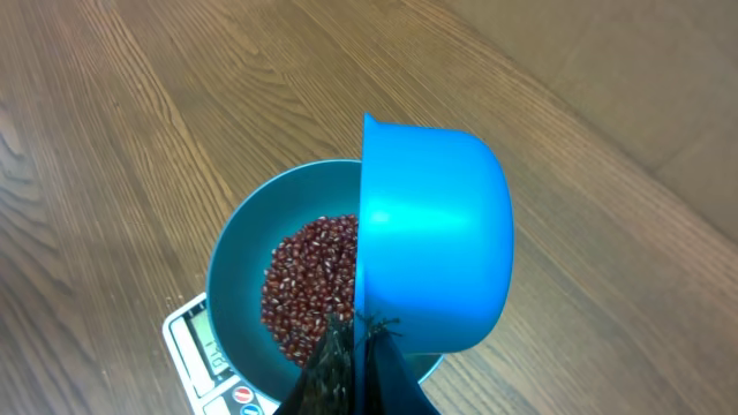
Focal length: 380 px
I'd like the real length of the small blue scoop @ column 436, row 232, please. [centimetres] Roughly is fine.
7 cm.
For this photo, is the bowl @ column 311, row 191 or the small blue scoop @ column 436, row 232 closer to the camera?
The small blue scoop.
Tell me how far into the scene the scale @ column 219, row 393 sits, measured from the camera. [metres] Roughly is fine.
0.29 m.
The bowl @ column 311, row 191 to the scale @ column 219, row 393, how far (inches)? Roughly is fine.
7 in.
